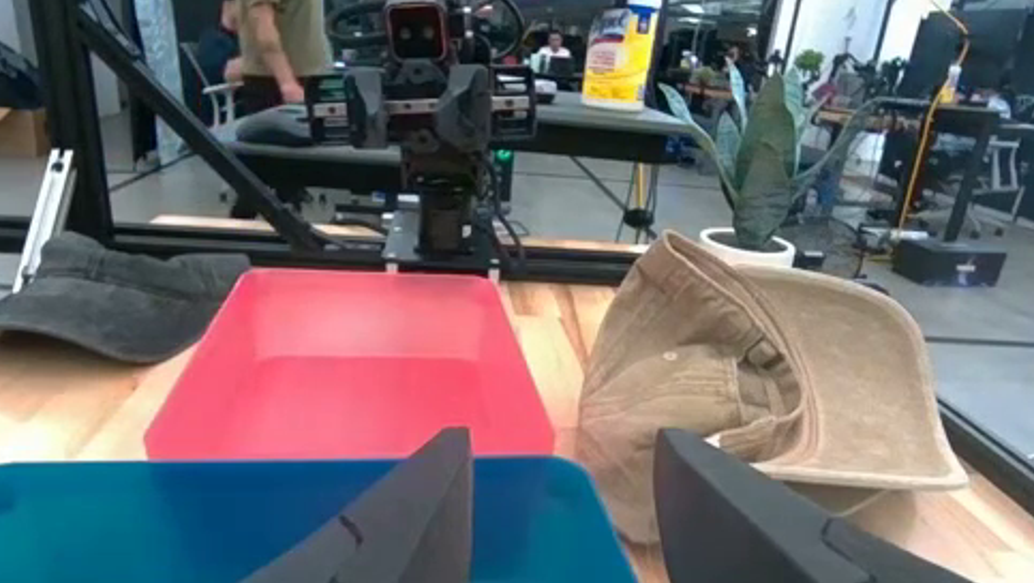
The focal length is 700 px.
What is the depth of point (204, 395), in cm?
39.4
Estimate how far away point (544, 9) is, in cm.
121.0
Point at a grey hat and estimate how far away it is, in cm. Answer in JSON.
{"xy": [120, 303], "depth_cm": 53.2}
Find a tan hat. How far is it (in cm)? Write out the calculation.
Location: (763, 356)
Edges: (582, 400), (924, 341)
Apparent size = √((924 - 582)² + (400 - 341)²) = 347 px
Actual size ≈ 21.7 cm
Depth = focal length · actual size / apparent size = 700 · 21.7 / 347 = 43.8 cm
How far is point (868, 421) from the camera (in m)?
0.41
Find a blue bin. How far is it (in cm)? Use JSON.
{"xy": [41, 530], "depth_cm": 29.0}
